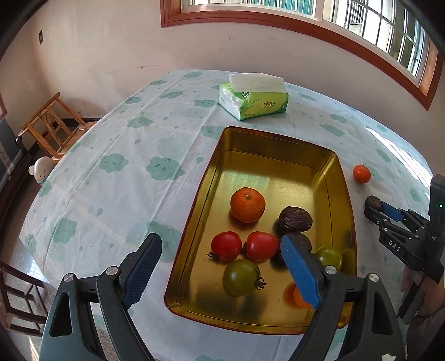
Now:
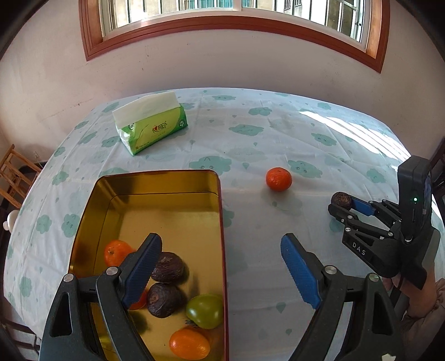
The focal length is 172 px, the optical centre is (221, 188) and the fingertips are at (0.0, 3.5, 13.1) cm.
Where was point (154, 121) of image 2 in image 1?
[267, 97]
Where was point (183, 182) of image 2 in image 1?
[302, 154]
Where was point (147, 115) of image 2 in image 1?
[262, 90]
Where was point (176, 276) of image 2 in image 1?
[307, 227]
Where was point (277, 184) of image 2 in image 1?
[363, 177]
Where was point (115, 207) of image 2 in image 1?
[223, 161]
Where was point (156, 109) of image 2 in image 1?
[269, 88]
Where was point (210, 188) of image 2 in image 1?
[320, 166]
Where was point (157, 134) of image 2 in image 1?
[265, 109]
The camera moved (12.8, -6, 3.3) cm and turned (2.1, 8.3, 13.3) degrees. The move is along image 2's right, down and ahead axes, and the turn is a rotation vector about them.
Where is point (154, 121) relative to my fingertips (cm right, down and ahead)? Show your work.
In image 1: (267, 97)
Lens distortion: too large to triangulate
Depth by eye ≈ 28.6 cm
Right of the camera ≈ -12.4 cm
Down from the camera ≈ -12.5 cm
From the fingertips = (right, down, depth) − fingertips = (-12.4, -12.5, 28.6) − (0.0, 3.5, 13.1) = (-12.4, -16.0, 15.5) cm
Would closing now pinch that exact spot? no
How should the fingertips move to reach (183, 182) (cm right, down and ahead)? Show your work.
In image 1: (302, 154)
Lens distortion: too large to triangulate
Depth by eye ≈ 22.1 cm
Right of the camera = (x − centre x) × depth ÷ focal length = (183 − 221) × 22.1 ÷ 172 = -4.9 cm
Down from the camera = (y − centre y) × depth ÷ focal length = (182 − 188) × 22.1 ÷ 172 = -0.8 cm
From the fingertips = (right, down, depth) − fingertips = (-4.9, -0.8, 22.1) − (0.0, 3.5, 13.1) = (-4.9, -4.3, 9.0) cm
Would closing now pinch that exact spot? no
